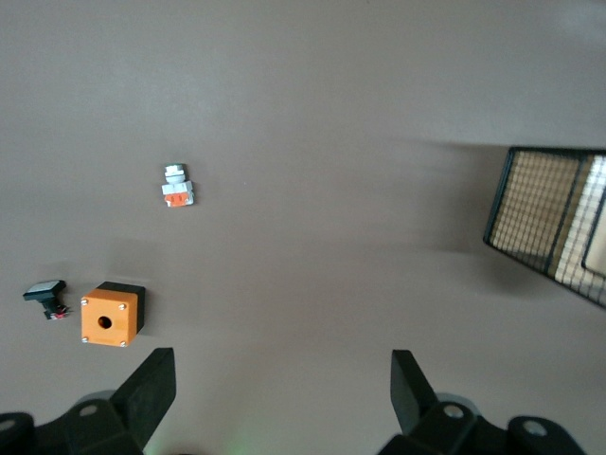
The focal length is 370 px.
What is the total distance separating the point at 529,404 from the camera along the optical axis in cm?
68.1

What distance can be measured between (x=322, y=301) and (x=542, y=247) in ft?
1.087

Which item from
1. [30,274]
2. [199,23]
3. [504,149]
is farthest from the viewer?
[30,274]

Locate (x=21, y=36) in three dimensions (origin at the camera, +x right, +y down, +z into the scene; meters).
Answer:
(-0.403, -0.276, 0.517)

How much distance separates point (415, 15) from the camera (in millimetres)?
518

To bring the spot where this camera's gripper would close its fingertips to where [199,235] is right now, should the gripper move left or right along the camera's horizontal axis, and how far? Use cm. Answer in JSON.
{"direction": "left", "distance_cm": 16.1}

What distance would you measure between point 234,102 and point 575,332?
0.698 m

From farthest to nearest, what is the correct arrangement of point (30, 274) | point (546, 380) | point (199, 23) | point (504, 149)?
point (546, 380), point (30, 274), point (504, 149), point (199, 23)

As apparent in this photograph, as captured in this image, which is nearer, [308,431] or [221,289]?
[221,289]

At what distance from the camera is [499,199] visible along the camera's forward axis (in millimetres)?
577

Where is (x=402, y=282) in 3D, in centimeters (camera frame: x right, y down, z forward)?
(16.3, 8.6, 61.7)

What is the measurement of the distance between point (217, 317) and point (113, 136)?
330 millimetres

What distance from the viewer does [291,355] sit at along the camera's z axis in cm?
64.8

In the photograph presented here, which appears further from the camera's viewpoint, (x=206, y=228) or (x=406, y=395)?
(x=206, y=228)

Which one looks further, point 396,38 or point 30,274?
point 30,274

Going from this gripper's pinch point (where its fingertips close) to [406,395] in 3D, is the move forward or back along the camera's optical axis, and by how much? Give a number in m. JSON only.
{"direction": "back", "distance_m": 0.038}

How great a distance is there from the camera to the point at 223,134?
55.3 centimetres

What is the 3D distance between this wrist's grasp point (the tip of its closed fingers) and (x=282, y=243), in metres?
0.435

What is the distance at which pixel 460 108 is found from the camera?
54.9cm

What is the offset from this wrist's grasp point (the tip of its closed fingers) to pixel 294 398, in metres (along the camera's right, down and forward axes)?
(-0.012, 0.244, 0.506)

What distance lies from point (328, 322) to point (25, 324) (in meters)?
0.523

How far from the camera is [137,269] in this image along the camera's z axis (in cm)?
60.4

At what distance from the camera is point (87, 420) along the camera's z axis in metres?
0.100

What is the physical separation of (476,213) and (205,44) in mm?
487

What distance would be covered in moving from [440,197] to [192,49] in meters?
0.434

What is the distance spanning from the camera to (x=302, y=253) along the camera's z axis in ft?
1.972

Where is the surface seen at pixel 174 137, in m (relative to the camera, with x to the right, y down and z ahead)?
(-0.199, -0.142, 0.553)
